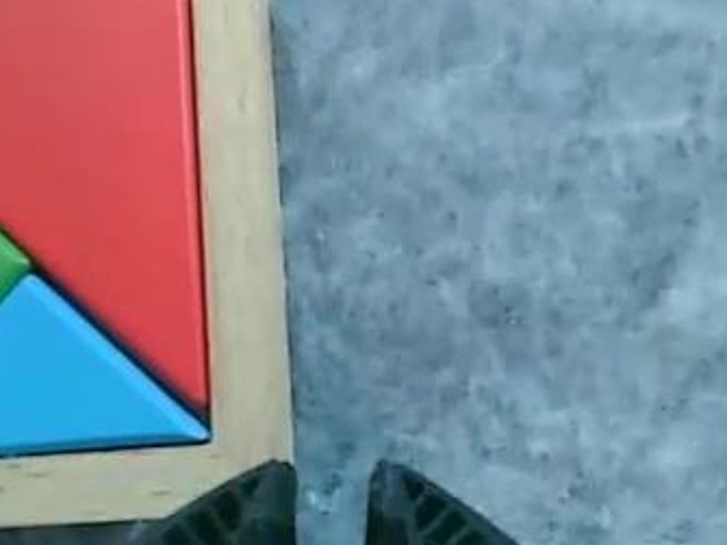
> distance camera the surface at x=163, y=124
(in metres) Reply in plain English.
The camera is 0.141 meters from the surface at x=163, y=124.
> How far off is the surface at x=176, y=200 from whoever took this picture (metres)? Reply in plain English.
Estimated at 0.139 meters.
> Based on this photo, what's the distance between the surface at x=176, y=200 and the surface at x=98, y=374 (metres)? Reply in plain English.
I'd say 0.027 meters.
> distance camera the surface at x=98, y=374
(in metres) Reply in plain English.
It's about 0.136 meters away.
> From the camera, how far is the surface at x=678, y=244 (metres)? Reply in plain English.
0.140 meters.
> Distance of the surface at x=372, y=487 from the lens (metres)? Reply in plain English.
It's 0.131 meters away.
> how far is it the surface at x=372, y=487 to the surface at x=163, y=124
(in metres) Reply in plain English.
roughly 0.059 meters
